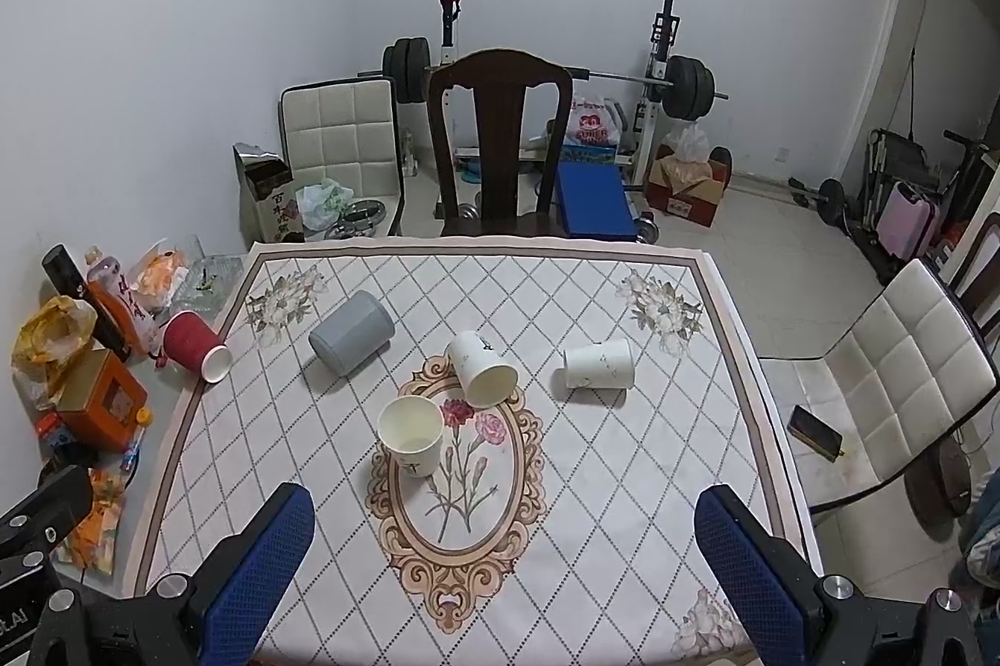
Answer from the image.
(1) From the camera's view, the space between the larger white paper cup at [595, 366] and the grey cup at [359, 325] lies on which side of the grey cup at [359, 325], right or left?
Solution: Right
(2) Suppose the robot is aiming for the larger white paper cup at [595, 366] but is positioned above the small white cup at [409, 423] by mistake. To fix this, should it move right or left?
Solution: Right
